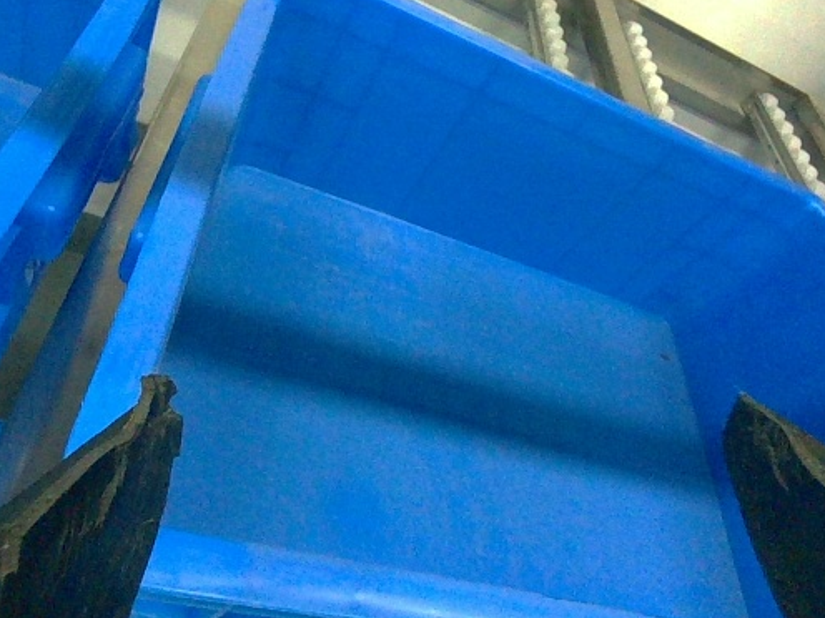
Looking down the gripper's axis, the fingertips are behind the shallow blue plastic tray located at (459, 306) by 33 cm.
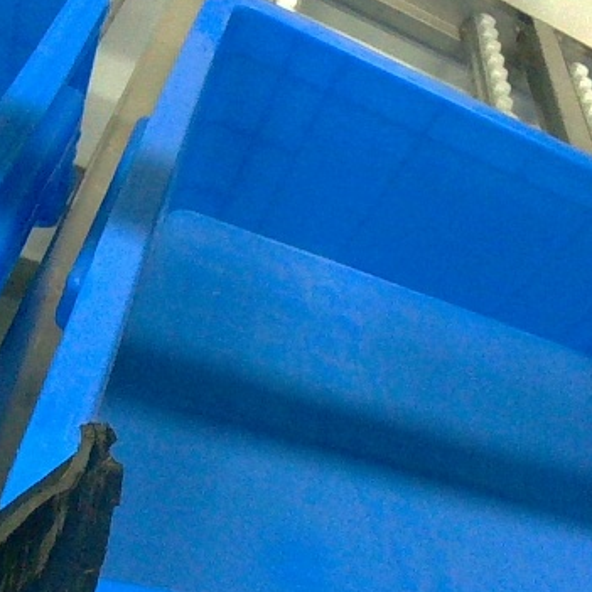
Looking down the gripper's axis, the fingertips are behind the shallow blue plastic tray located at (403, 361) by 33 cm.
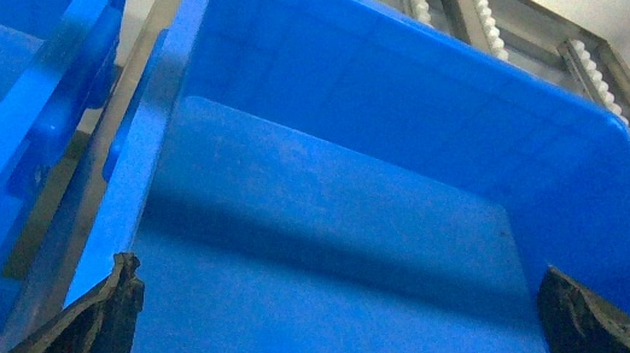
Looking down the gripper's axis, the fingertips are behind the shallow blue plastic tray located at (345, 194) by 33 cm.
